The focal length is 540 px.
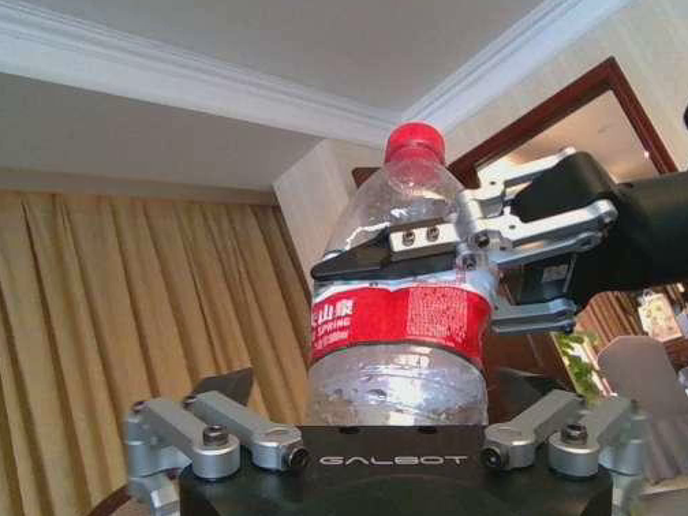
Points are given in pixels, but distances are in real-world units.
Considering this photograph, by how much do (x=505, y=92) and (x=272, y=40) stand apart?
123.8 cm

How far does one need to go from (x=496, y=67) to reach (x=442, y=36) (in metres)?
0.41

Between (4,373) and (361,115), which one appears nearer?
(4,373)

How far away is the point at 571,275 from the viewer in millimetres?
221

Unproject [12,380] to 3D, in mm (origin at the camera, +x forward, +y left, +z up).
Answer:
(1955, 1205, -445)

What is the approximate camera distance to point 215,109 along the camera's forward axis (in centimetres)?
210.4

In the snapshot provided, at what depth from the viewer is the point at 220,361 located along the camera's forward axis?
2.61 meters

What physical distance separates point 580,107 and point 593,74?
160 millimetres

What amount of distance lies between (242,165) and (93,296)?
88.7 centimetres

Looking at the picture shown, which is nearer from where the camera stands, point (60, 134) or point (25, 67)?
point (25, 67)

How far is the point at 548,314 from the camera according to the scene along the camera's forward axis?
0.769 feet

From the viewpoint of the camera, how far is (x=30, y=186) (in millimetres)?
2261

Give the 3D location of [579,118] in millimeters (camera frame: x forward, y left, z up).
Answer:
(2501, -1108, 659)

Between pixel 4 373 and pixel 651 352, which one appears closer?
pixel 4 373

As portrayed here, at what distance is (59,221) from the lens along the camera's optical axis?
2.35 metres

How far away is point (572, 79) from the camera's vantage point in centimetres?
246.0

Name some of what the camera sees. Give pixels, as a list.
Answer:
- bottle (402, 358)

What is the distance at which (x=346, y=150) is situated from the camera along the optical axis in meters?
2.62
